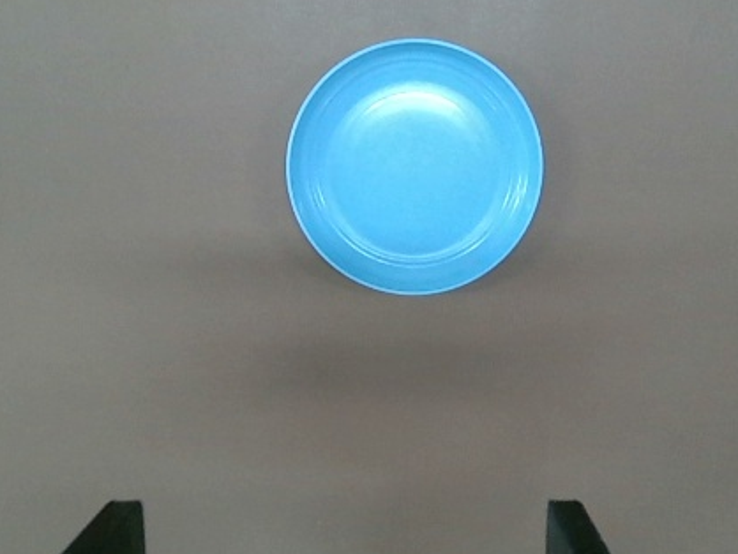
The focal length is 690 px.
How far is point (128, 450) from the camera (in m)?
0.603
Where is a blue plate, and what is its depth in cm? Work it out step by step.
Pixel: (414, 150)
Opposite edges: (286, 166), (542, 166)
Apparent span = 542 - 286 = 256 px
Real span ~ 19.7 cm
Distance from the camera = focal length * real span / apparent span = 690 * 19.7 / 256 = 53.1 cm
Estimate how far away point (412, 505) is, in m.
0.614
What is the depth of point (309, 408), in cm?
59.4
